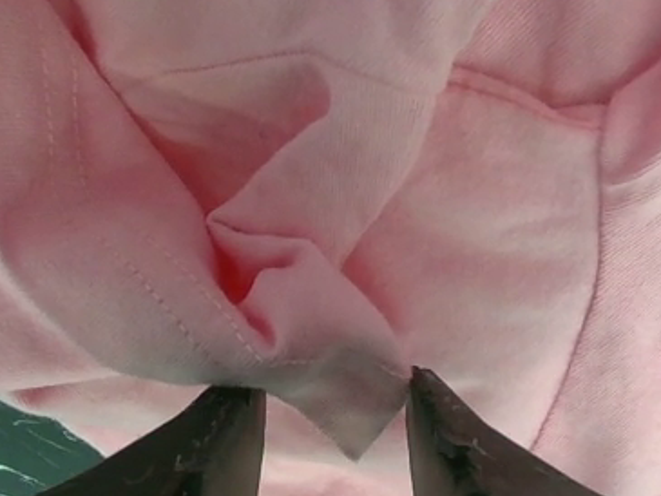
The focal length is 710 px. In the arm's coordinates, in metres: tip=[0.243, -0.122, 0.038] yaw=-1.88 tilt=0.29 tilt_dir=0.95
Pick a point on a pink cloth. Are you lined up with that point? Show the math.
Pink cloth: at (547, 125)
Spot straight below the gripper: (337, 378)
Offset right in the picture ~ 0.030 m
Offset up in the picture ~ 0.056 m
Picture right, in the arm's axes = (cos(yaw), sin(yaw)) = (cos(-1.88), sin(-1.88)) = (-0.304, -0.953)
Picture up, in the arm's axes = (-sin(yaw), cos(yaw)) = (0.953, -0.304)
Move = offset right * picture right + offset up * picture up = 0.030 * (-0.304, -0.953) + 0.056 * (0.953, -0.304) = (0.044, -0.046) m
New position = tip + move = (0.243, -0.122) + (0.044, -0.046) = (0.287, -0.168) m
Distance to move = sqrt(0.044**2 + (-0.046)**2) = 0.064 m
Lined up (within 0.02 m)? 0.064 >= 0.02, so no
